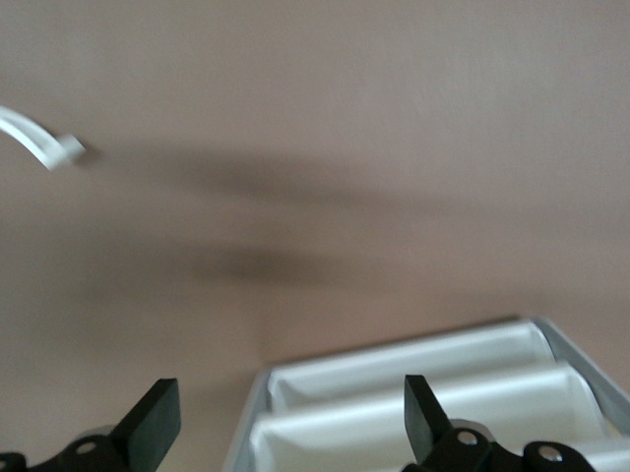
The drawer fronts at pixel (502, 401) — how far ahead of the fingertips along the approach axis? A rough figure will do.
12 centimetres
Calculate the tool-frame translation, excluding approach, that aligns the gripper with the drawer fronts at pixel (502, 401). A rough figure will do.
15 centimetres right and 7 centimetres down
